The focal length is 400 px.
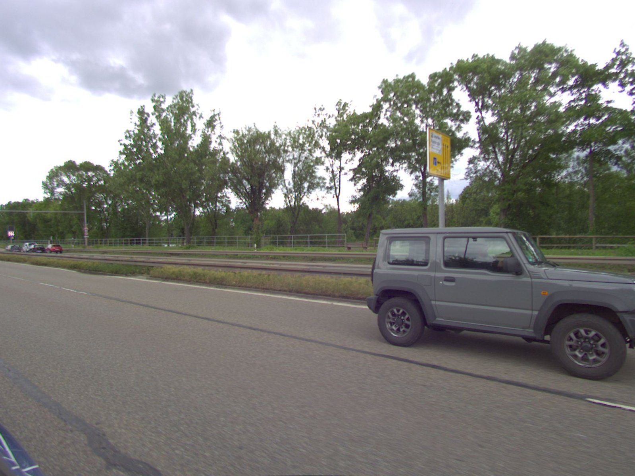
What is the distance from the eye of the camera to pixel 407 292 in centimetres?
564

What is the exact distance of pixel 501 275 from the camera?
4.97m

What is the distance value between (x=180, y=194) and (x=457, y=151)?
96.0ft

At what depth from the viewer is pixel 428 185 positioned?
3152cm

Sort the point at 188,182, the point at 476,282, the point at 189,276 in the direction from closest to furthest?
the point at 476,282, the point at 189,276, the point at 188,182

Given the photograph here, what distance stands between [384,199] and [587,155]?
47.2ft

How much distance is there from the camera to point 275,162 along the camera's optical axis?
3517cm

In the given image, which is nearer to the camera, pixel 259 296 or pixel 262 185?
pixel 259 296

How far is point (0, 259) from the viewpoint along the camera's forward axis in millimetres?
38863

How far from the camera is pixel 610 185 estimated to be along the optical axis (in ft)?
101

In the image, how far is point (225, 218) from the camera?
50.8 metres

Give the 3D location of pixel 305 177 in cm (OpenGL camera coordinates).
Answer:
(-130, 625, -4208)

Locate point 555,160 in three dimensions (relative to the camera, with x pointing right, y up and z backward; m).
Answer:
(18.80, 5.97, -31.57)

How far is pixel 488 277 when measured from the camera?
5.06m

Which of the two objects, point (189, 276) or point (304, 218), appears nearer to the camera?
point (189, 276)

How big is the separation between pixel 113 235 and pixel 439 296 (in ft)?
273

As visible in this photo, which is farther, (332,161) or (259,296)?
(332,161)

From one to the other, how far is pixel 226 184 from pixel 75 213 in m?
43.2

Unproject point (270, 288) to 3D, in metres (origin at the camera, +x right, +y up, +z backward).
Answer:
(-1.45, -1.52, -12.15)

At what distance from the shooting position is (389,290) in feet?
19.1

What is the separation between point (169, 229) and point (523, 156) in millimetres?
51146

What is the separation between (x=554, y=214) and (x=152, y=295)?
97.1ft

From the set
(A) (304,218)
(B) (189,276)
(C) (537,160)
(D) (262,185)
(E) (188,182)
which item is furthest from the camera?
(A) (304,218)
